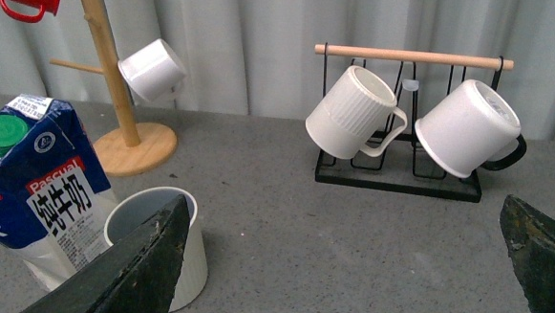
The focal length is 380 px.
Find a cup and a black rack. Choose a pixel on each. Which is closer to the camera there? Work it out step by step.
Cup: at (357, 105), depth ≈ 45.0 cm
Black rack: at (404, 169), depth ≈ 55.6 cm
Compare the depths: 45.0 < 55.6
Closer: cup
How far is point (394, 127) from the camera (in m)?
0.543
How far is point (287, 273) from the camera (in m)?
0.410
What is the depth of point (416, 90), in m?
0.458
